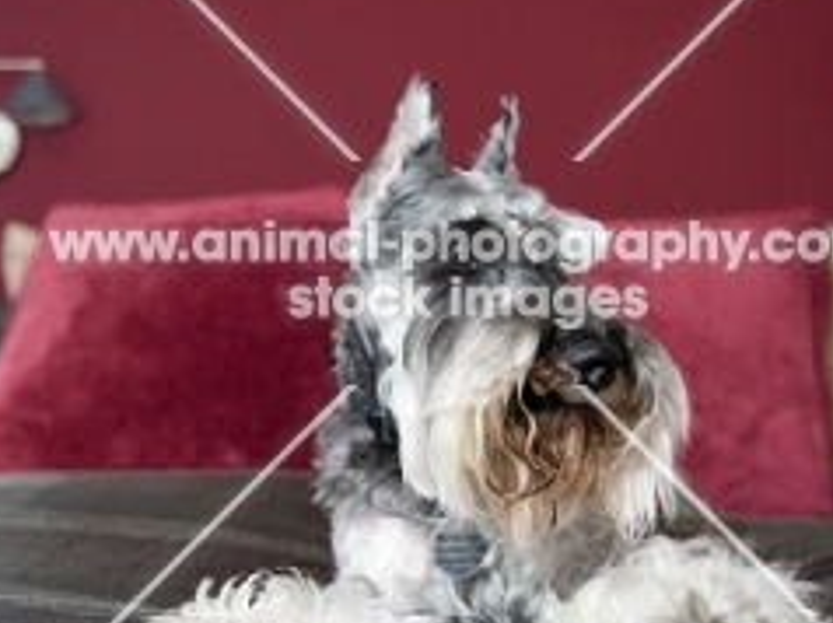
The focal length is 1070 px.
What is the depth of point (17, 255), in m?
2.74
